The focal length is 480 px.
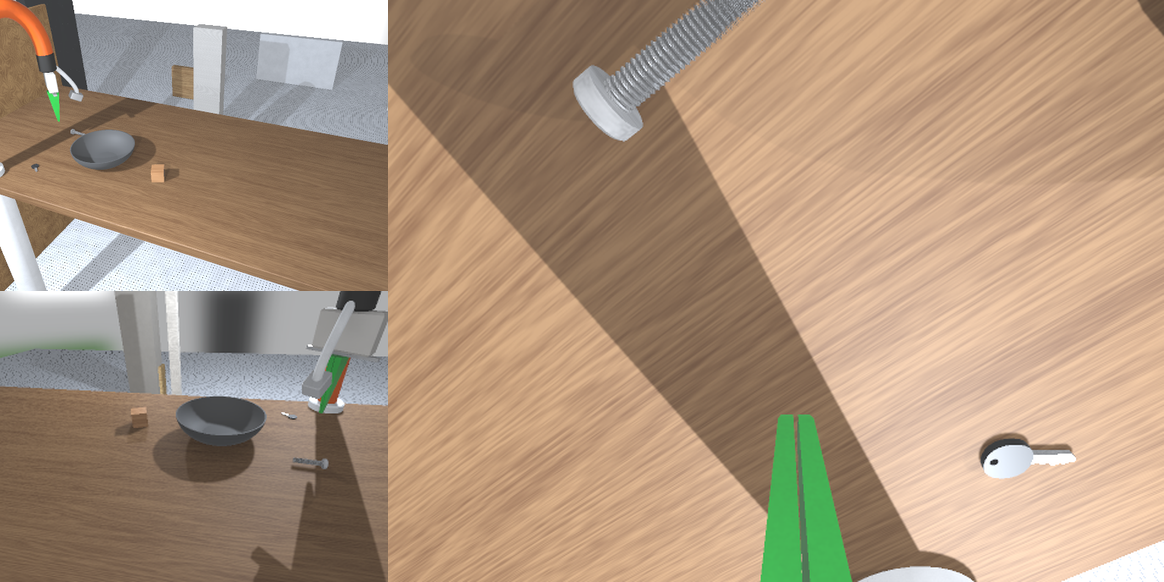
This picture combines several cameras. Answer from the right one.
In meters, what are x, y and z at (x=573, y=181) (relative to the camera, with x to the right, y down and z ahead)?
(-0.062, -0.034, 0.148)

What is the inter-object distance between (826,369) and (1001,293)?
71 millimetres

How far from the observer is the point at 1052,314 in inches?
7.06

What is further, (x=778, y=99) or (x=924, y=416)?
(x=924, y=416)

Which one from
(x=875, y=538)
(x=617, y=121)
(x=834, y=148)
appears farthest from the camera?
(x=875, y=538)

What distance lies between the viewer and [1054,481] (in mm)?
227

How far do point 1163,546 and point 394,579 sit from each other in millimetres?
2084

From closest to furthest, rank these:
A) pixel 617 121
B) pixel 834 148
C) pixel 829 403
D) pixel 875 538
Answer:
pixel 617 121 → pixel 834 148 → pixel 829 403 → pixel 875 538

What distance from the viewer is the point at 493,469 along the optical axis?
21.0 centimetres

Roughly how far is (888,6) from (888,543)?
240 mm

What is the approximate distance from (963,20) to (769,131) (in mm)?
60

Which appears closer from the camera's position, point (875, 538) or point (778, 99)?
point (778, 99)

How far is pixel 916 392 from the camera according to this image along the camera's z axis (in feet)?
0.644

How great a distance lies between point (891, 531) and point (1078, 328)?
5.32 inches

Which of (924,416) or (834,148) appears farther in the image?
(924,416)

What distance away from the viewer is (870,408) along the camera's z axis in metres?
0.200

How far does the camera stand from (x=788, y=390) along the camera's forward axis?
0.193m

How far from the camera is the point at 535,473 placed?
21.2cm

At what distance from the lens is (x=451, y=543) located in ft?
0.771

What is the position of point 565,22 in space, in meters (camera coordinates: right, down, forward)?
(-0.056, -0.071, 0.127)

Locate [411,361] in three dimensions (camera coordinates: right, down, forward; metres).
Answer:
(-0.136, 0.026, 0.180)

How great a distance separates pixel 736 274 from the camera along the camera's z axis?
0.545ft

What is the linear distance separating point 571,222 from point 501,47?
5.1 cm
